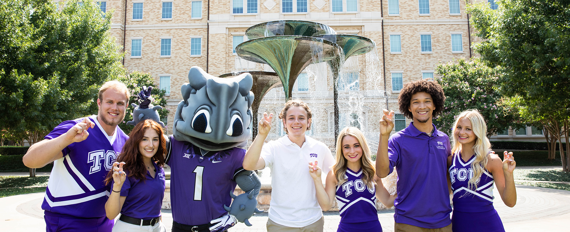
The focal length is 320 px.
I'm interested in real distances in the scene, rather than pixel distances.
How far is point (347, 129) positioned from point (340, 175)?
0.42 metres

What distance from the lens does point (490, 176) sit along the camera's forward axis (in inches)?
107

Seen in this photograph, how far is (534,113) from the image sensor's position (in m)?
12.3

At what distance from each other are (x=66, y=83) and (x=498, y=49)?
1513 centimetres

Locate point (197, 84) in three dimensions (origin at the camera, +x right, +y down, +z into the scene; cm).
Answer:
(-77, -27, 281)

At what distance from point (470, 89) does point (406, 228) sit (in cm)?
2110

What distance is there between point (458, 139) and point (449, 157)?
17 centimetres

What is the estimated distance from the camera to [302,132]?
2828mm

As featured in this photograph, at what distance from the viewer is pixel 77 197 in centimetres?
253

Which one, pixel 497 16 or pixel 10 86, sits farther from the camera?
pixel 497 16

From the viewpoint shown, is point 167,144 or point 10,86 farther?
point 10,86

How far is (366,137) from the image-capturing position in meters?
23.6

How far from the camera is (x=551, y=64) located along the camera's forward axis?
33.5 ft

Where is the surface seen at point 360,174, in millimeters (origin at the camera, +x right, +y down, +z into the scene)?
(666, 515, 2820)

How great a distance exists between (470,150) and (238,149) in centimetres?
205

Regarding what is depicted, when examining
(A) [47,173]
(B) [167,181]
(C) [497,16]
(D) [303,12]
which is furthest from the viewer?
(D) [303,12]

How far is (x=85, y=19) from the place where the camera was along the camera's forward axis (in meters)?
12.3

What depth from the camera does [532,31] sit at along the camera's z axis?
10.4 metres

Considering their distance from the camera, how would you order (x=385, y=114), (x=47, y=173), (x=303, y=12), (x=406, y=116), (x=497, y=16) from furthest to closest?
1. (x=303, y=12)
2. (x=47, y=173)
3. (x=497, y=16)
4. (x=406, y=116)
5. (x=385, y=114)

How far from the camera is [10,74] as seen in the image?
9398 mm

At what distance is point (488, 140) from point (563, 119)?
47.0 feet

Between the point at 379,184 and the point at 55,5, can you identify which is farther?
the point at 55,5

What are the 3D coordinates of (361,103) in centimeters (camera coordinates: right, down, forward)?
(596, -95, 2503)
